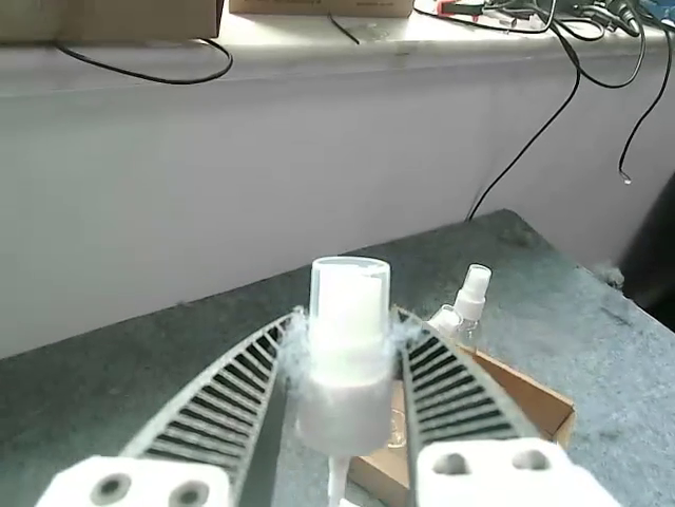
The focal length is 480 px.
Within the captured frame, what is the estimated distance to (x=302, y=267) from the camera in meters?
0.570

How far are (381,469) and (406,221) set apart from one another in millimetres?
344

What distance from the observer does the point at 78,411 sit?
399 mm

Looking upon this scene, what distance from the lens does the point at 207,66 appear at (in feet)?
1.128

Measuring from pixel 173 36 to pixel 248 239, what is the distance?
22.1 centimetres

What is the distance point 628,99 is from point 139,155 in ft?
2.342

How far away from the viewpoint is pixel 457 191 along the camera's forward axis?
2.121 ft

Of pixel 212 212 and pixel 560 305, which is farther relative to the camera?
pixel 560 305

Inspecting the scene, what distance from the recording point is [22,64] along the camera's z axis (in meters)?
0.286

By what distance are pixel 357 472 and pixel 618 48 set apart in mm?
611

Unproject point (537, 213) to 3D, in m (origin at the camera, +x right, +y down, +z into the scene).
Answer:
(0.331, -0.062, 0.792)

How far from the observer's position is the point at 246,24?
0.391 m

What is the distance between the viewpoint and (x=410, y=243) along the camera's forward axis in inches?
25.14

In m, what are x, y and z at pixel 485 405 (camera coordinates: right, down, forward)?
(0.028, 0.029, 0.091)

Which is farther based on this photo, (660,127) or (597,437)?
(660,127)

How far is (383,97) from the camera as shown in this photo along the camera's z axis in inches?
19.20

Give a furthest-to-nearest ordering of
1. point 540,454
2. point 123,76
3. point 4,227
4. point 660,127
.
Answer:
point 660,127 > point 4,227 > point 123,76 > point 540,454

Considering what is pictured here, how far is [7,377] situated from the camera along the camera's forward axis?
415mm

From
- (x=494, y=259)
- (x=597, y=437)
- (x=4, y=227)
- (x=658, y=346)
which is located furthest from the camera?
(x=494, y=259)

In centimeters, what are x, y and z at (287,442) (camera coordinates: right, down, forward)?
(-4.2, 16.0, 40.1)

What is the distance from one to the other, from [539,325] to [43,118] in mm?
519

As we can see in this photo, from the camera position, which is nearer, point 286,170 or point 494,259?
point 286,170

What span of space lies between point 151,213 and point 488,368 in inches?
13.24
